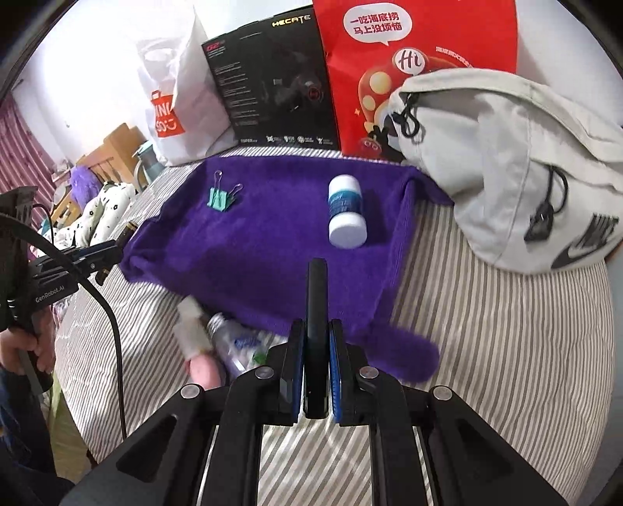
Operator: Estimate the camera's range to pixel (x=274, y=423). [centimetres]
Robot: 6.3 cm
Operator: Would you say pixel (x=372, y=229) lies more than 10 cm from where the camera is? True or false?
Robot: true
Operator: From where the camera sits, does pixel (x=270, y=86) lie nearer than pixel (x=297, y=259)? True or false?
Robot: false
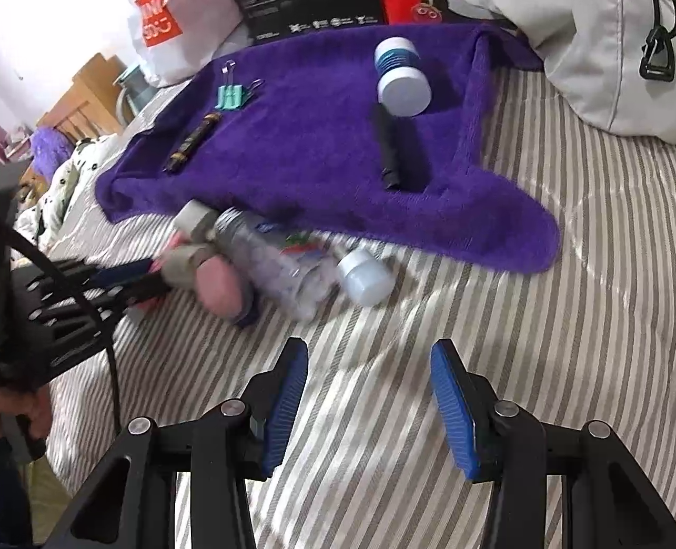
Operator: Estimate the camera's range to pixel (x=314, y=142). [centimetres]
Robot: 22.9 cm
Operator: Would you say pixel (x=507, y=148) lies more than 40 cm from where the camera is? True or false?
Robot: false
Operator: From where the camera sits, does pixel (x=434, y=420) lie nearer than pixel (x=298, y=216)? True or false?
Robot: true
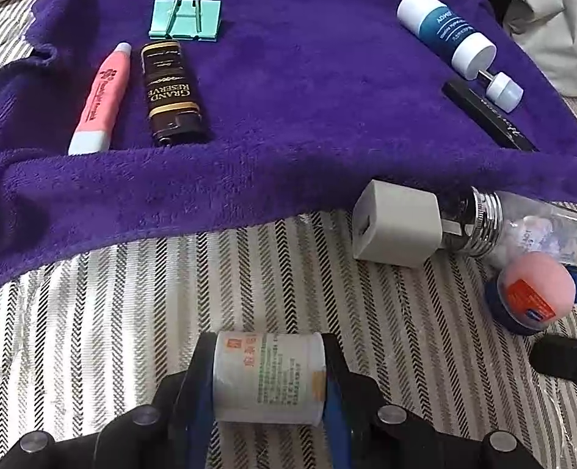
Operator: Estimate the camera's range to pixel (x=571, y=147). [centimetres]
Robot: 19.7 cm
Operator: Would you say pixel (x=28, y=173) lies more than 23 cm from where the camera is? True or false?
Robot: false
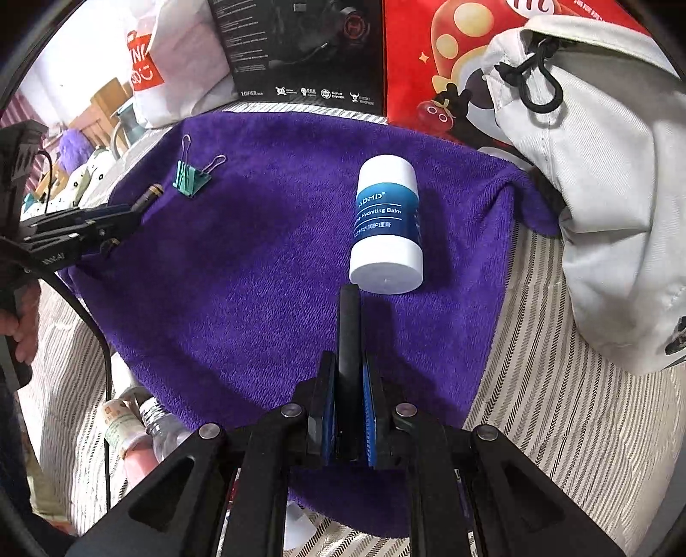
Operator: Estimate the camera's range to pixel (x=329, y=294). [centimetres]
Robot: 14.5 cm
Operator: Would you say pixel (x=311, y=325) lies more than 7.4 cm from where the camera is? True or false?
Robot: true
